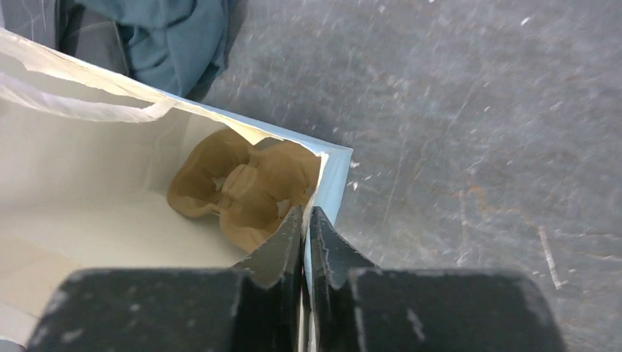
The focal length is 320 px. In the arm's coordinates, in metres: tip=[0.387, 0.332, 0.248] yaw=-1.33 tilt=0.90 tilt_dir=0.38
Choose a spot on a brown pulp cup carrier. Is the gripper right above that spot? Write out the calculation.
Brown pulp cup carrier: at (271, 175)
Spot straight below the gripper: (343, 191)
Gap right in the picture ≈ -0.059 m
Gap up in the picture ≈ 0.019 m
Picture right, in the arm's axes = (cos(yaw), sin(yaw)) = (cos(-1.33), sin(-1.33)) = (0.238, -0.971)
Picture up, in the arm's axes = (-sin(yaw), cos(yaw)) = (0.971, 0.238)
Move = gap right × picture right + gap up × picture up = -0.059 × (0.238, -0.971) + 0.019 × (0.971, 0.238) = (0.004, 0.062) m
New position = tip + move = (0.387, 0.332) + (0.004, 0.062) = (0.391, 0.394) m
Length of the move = √(0.004² + 0.062²) = 0.062 m
Lined up (within 0.02 m)? 0.062 ≥ 0.02, so no
